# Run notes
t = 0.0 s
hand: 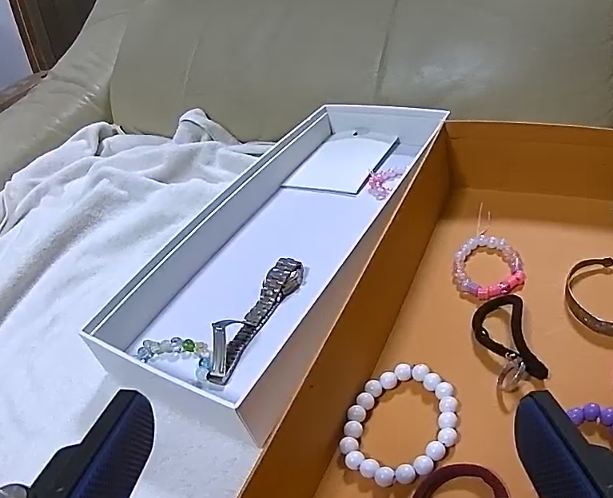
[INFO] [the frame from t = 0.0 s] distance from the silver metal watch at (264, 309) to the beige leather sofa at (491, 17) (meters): 0.368
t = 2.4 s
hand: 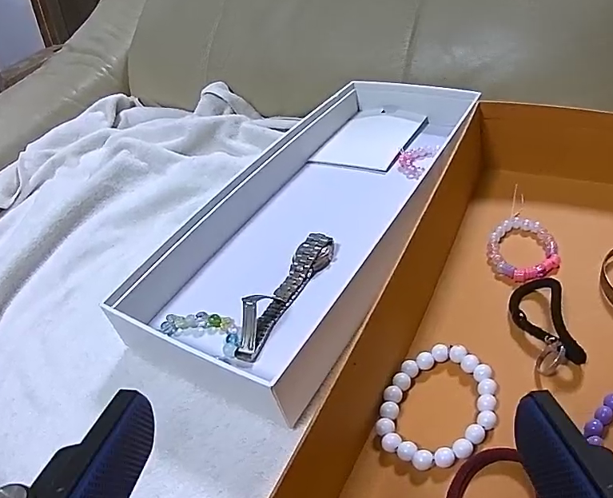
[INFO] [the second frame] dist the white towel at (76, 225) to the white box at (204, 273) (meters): 0.179
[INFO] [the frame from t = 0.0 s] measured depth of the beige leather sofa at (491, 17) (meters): 0.437
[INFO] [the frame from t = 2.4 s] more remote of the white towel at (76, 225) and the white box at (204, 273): white towel
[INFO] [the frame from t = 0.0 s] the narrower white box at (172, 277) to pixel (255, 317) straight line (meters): 0.081
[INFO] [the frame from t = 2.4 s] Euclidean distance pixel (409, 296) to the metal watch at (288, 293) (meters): 0.085
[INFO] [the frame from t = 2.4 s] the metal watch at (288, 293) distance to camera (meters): 0.309
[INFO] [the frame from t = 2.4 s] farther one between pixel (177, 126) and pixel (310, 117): pixel (177, 126)
